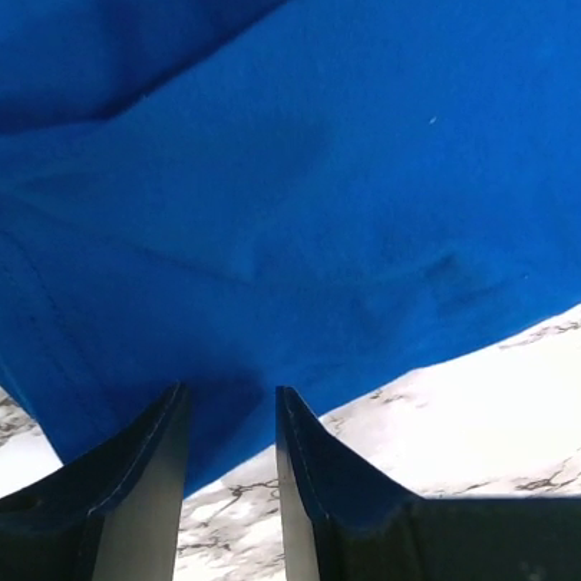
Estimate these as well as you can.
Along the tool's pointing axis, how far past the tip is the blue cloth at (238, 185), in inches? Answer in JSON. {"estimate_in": 1.2}
